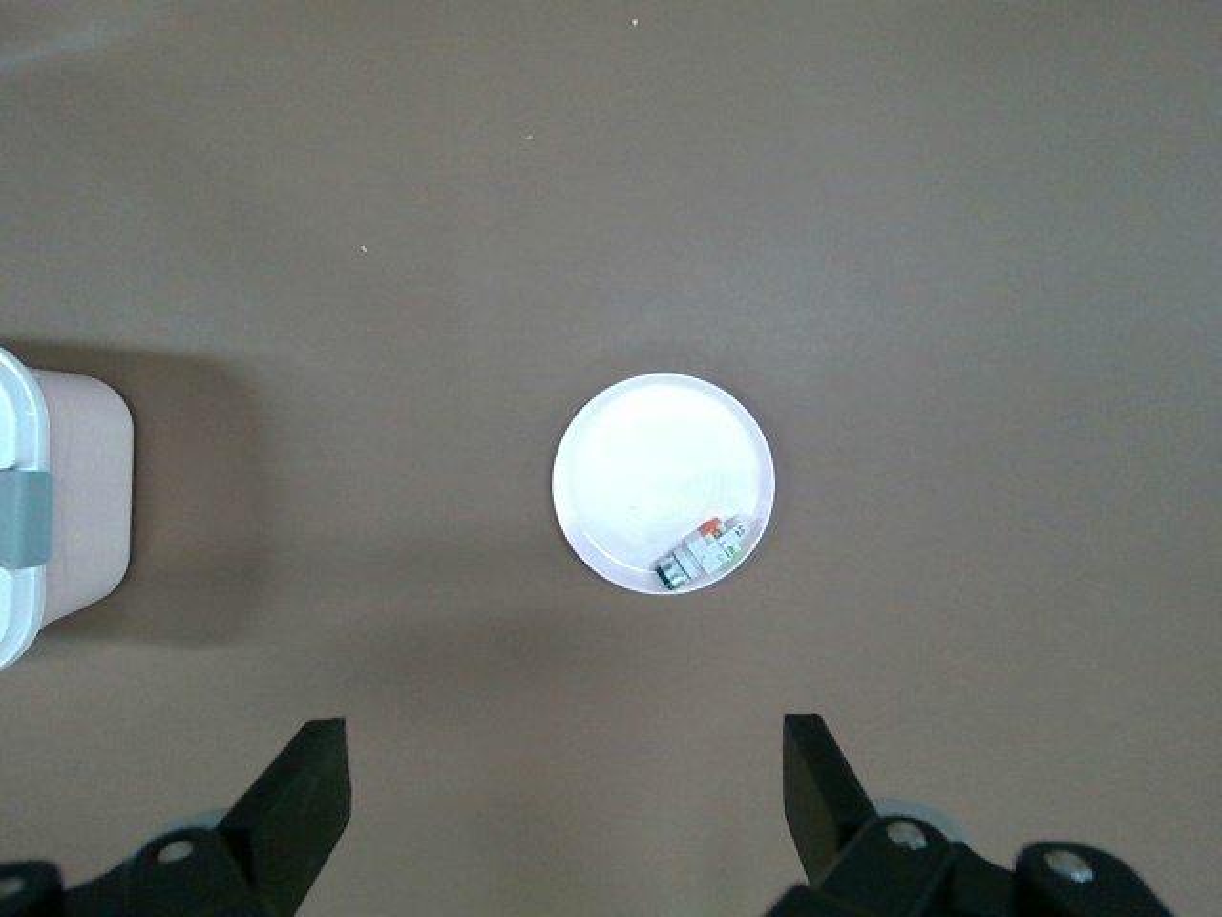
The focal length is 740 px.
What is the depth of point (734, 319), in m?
0.62
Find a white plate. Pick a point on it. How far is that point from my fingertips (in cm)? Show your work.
Where the fingertips would meet: pixel (566, 730), depth ≈ 16.4 cm
White plate: pixel (663, 453), depth ≈ 62.8 cm
Forward = object depth - fingertip depth = 62.8 - 16.4 = 46.4 cm
Right of the fingertips ≈ 5.2 cm
Down from the fingertips ≈ -6.6 cm
Distance = √(forward² + right² + down²) = √(46.4² + 5.2² + (-6.6)²) = 47.2 cm
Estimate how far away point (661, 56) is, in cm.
60.8
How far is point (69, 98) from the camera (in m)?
0.62
